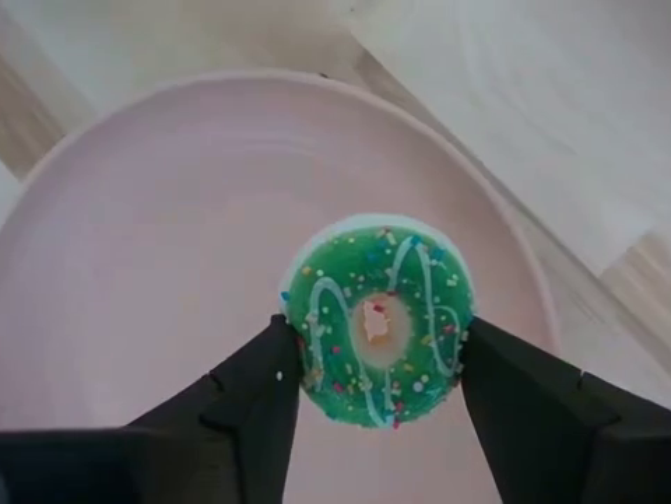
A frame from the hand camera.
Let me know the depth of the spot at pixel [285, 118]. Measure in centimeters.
Maybe 14.4 centimeters.
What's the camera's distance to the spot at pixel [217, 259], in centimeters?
Maybe 16.0 centimeters.
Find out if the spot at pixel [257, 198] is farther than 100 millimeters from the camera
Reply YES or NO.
YES.
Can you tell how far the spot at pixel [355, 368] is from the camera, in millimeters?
That's 99 millimeters.
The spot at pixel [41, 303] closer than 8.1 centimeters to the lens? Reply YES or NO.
NO.
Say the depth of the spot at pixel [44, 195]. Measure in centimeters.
Roughly 15.4 centimeters.
